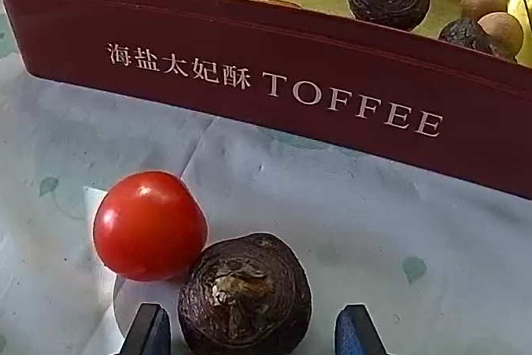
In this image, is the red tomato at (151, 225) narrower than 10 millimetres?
no

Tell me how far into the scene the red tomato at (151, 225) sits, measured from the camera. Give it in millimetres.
122 millimetres

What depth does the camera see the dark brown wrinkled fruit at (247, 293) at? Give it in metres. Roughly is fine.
0.11 metres

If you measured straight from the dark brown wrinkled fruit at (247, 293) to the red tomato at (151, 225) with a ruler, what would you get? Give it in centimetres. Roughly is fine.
3 centimetres

